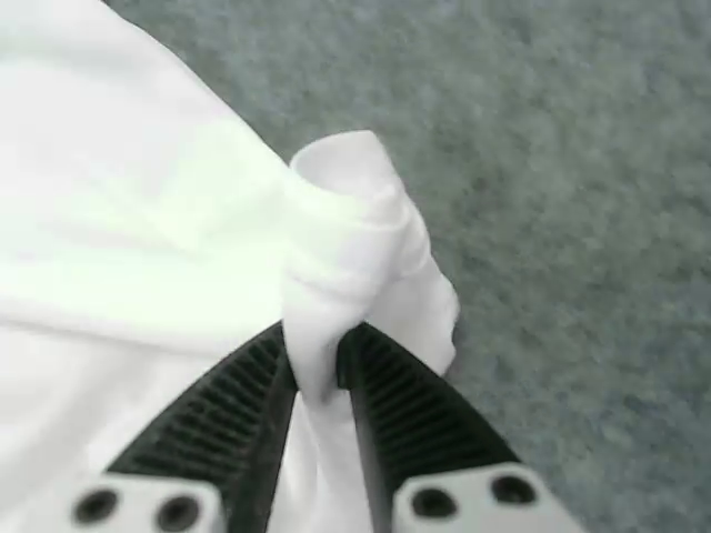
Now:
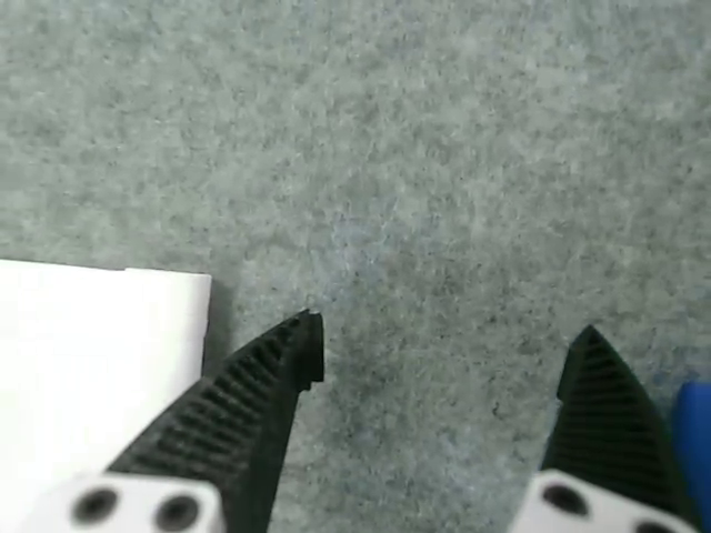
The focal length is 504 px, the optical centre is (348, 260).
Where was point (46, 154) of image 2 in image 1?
[518, 54]
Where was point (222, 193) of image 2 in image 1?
[665, 143]
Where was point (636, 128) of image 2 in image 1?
out of view
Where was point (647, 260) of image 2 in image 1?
out of view
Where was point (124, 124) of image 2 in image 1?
[601, 50]
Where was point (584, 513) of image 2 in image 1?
on the gripper
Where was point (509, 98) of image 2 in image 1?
out of view
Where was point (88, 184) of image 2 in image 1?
[547, 95]
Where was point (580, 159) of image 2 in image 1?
out of view
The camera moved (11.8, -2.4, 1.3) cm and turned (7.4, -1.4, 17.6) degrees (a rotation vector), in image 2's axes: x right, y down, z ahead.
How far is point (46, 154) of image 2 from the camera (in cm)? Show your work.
Match in image 1: (518, 54)
Lens distortion: small
Without the rotation = (518, 54) rotated by (-7.4, 1.4, -17.6) degrees = (465, 83)
Disparity in x = 465 - 46 = 419 px
Pixels from centre = 465 - 348 = 117 px
Depth = (focal length * move right - pixels from centre * move ahead) / disparity = (504 * 11.8 - 117 * 1.3) / 419 = (5947.2 - 152.1) / 419 = 5795.1 / 419 = 13.8 cm
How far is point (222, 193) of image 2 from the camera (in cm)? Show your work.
Match in image 1: (665, 143)
Lens distortion: small
Without the rotation = (665, 143) rotated by (-7.4, 1.4, -17.6) degrees = (632, 118)
Disparity in x = 632 - 222 = 410 px
Pixels from centre = 632 - 348 = 284 px
Depth = (focal length * move right - pixels from centre * move ahead) / disparity = (504 * 11.8 - 284 * 1.3) / 410 = (5947.2 - 369.2) / 410 = 5578 / 410 = 13.6 cm
